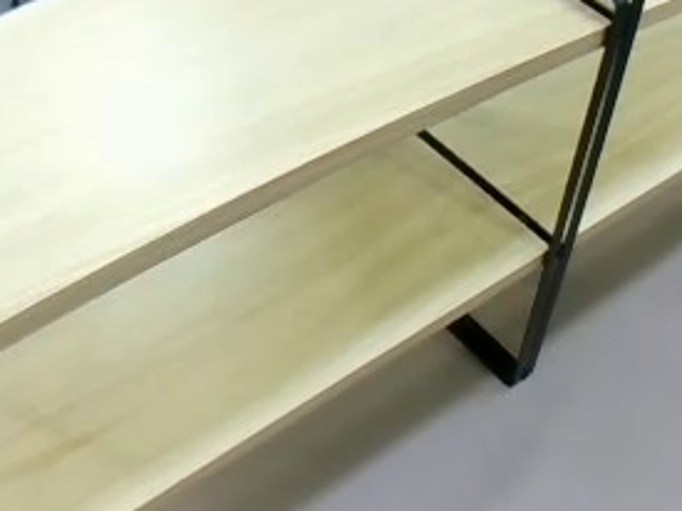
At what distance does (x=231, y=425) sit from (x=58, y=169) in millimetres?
192

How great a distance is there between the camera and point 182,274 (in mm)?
568

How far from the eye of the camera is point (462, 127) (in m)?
0.669

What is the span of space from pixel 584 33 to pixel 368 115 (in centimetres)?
13.3

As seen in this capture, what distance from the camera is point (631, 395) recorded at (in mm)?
701

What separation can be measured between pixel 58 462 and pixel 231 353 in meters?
0.120

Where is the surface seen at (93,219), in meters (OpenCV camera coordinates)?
(-0.098, -0.016, 0.347)

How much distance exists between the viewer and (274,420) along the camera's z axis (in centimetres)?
49.6

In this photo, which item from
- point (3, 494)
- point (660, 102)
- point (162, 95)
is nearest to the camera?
point (162, 95)

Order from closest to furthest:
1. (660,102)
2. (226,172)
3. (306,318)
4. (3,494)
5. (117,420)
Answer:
(226,172)
(3,494)
(117,420)
(306,318)
(660,102)

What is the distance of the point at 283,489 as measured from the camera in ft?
2.110

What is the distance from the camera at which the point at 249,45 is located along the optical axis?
0.424m

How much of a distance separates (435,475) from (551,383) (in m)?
0.130

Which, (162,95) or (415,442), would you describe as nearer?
(162,95)

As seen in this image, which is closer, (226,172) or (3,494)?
(226,172)

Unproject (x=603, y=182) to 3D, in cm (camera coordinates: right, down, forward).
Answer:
(18.9, -5.6, 63.4)

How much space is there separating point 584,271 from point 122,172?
527 mm

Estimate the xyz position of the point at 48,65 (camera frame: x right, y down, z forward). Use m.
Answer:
(-0.141, -0.094, 0.417)

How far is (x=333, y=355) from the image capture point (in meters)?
0.526

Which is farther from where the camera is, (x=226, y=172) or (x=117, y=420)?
(x=117, y=420)

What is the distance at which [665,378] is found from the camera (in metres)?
0.714

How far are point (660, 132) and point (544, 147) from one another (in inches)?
4.06

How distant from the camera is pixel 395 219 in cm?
60.3
